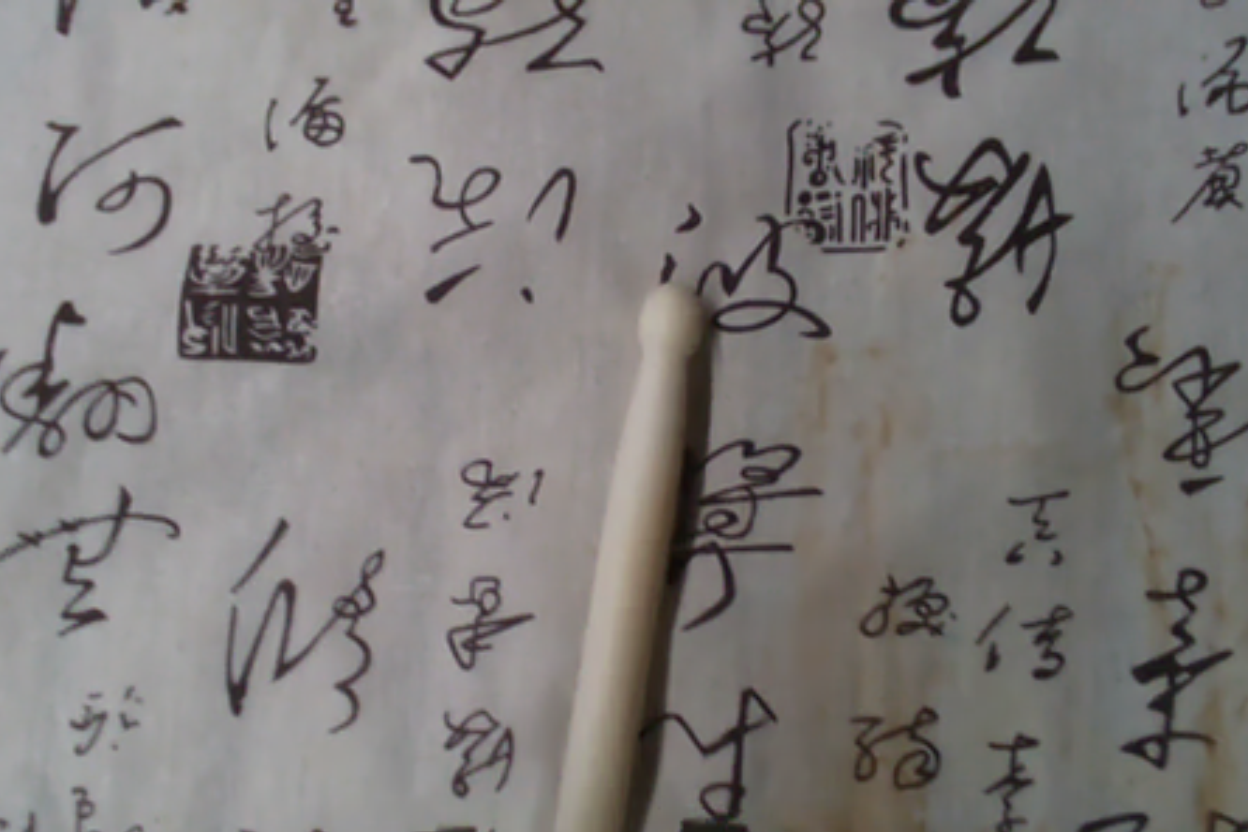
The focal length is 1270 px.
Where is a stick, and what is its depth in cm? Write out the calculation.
Pixel: (631, 563)
Edge pixels: (593, 583), (662, 594)
Size in the image = sqrt((662 - 593)^2 + (594 - 583)^2) = 70 px
True size ≈ 1.6 cm
Depth = focal length * true size / size in the image = 1270 * 1.6 / 70 = 29.0 cm
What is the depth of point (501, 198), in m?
0.29
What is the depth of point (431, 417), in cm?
29.1
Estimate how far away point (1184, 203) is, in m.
0.29
